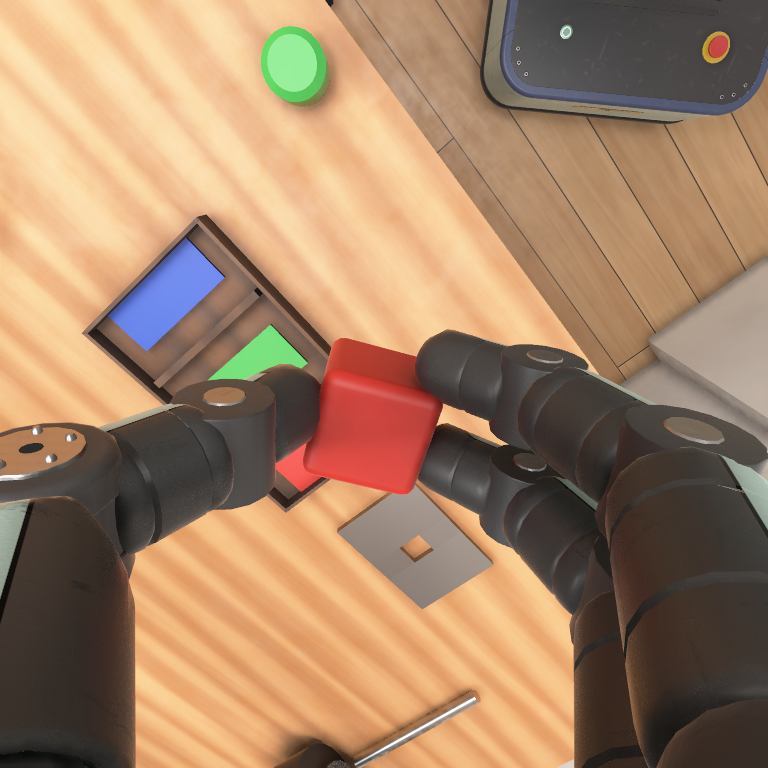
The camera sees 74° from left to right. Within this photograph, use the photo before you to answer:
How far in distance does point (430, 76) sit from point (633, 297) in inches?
29.41

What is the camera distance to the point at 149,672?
56.1 centimetres

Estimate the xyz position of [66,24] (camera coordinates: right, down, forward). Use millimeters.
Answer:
(-205, -232, 327)

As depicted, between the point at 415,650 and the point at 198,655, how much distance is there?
23.6 centimetres

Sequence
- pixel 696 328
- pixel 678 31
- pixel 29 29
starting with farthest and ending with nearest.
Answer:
pixel 696 328, pixel 678 31, pixel 29 29

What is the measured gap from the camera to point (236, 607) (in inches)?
20.68

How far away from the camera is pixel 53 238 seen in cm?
37.9

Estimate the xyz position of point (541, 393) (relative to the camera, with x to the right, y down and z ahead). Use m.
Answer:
(0.036, 0.002, 0.114)

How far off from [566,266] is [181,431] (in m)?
1.336

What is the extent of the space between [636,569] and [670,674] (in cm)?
1.7

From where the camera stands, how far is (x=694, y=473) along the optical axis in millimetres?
76

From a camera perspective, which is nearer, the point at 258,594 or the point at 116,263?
the point at 116,263

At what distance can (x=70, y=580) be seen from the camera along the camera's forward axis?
67 mm

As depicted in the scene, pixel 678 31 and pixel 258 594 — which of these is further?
pixel 678 31

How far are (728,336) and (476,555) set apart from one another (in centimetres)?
102.6

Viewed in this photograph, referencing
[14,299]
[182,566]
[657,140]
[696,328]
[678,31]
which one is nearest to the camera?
[14,299]

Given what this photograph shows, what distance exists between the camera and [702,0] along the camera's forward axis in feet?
2.848

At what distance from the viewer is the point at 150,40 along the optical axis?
33.1 cm

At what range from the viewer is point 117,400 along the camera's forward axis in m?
0.431

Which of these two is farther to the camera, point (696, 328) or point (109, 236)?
point (696, 328)

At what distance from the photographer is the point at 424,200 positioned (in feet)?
1.219

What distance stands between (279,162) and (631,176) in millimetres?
1141

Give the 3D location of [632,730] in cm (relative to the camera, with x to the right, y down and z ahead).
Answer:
(3.5, 4.9, 7.2)
